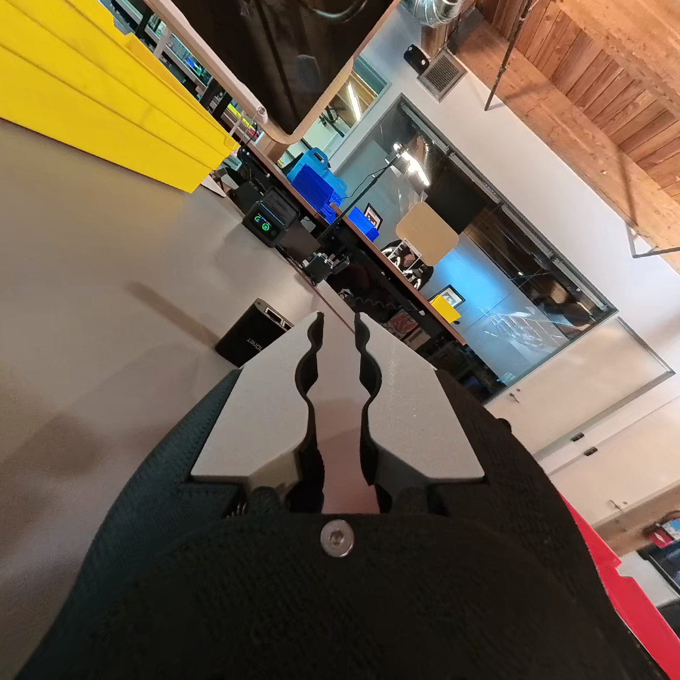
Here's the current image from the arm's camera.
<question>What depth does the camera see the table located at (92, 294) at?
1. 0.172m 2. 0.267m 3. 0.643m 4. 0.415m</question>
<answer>1.</answer>
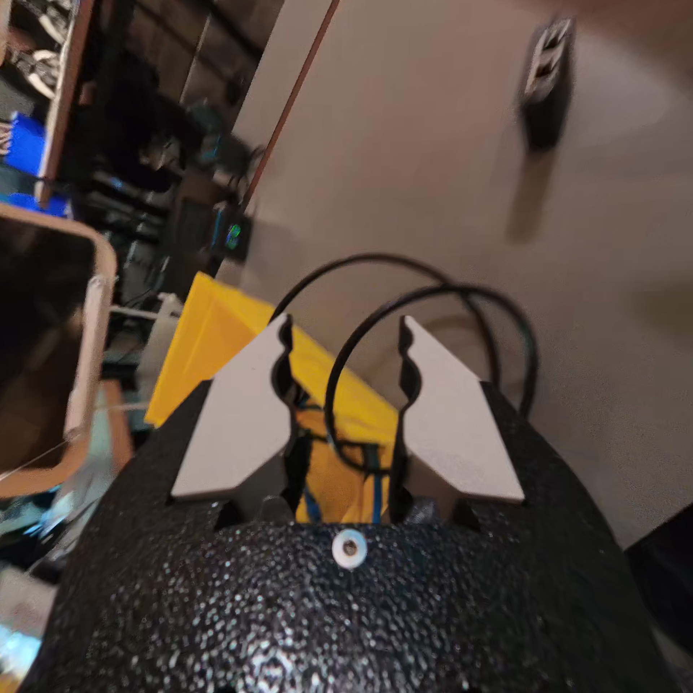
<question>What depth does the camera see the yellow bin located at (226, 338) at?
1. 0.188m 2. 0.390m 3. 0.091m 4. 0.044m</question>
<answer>2.</answer>
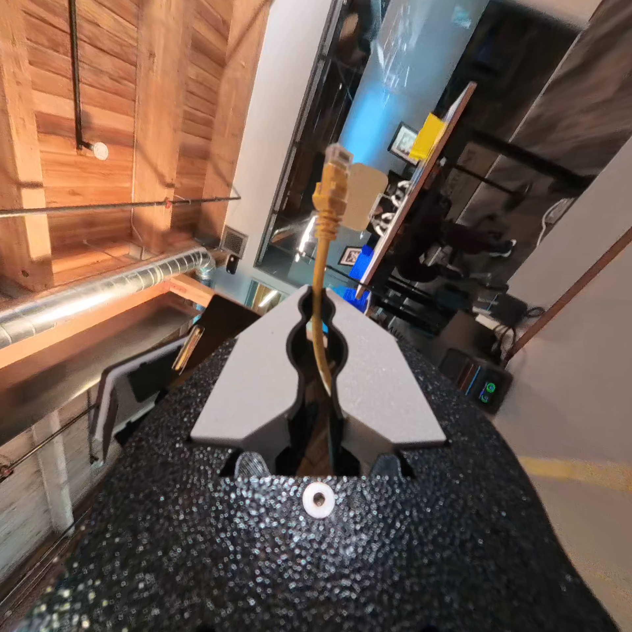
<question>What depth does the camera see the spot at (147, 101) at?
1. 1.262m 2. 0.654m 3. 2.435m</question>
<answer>3.</answer>
